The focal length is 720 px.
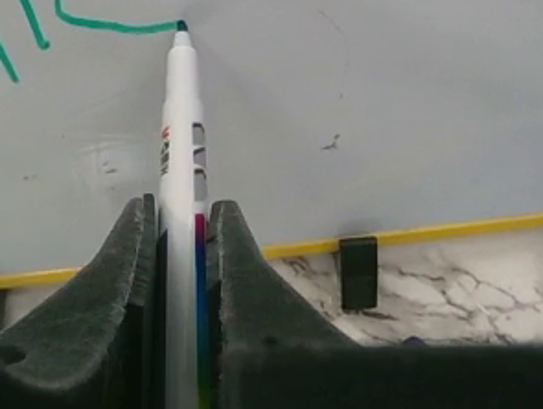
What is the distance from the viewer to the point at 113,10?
18.9 centimetres

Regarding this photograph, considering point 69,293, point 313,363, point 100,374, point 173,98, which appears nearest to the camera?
point 313,363

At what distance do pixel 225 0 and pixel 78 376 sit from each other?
0.468ft

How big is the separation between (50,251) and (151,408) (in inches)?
6.34

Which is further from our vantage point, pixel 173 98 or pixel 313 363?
pixel 173 98

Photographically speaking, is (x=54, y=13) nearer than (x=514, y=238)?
Yes

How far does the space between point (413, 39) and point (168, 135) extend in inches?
3.22

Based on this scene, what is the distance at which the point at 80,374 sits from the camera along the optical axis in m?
0.066

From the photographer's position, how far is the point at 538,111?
0.737ft

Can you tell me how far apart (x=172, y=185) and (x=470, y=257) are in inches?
6.52

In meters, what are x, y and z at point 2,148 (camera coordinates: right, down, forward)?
(-0.084, -0.018, 0.220)

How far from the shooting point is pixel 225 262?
112 mm

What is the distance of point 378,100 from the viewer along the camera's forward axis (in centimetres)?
21.6

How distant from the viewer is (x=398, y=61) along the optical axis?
8.16 inches

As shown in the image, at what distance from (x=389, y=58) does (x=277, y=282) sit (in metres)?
0.119

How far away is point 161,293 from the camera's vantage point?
119 mm

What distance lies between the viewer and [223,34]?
0.196 meters

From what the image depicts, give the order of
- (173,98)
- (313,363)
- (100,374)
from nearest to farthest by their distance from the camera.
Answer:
(313,363) < (100,374) < (173,98)

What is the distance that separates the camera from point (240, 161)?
22.9 centimetres

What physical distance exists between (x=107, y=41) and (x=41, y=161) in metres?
0.051

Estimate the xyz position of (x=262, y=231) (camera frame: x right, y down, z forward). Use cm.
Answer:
(-0.4, 0.9, 25.2)

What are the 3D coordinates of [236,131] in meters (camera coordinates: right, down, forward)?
(-0.011, -0.023, 0.221)

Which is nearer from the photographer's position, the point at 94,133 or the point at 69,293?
the point at 69,293
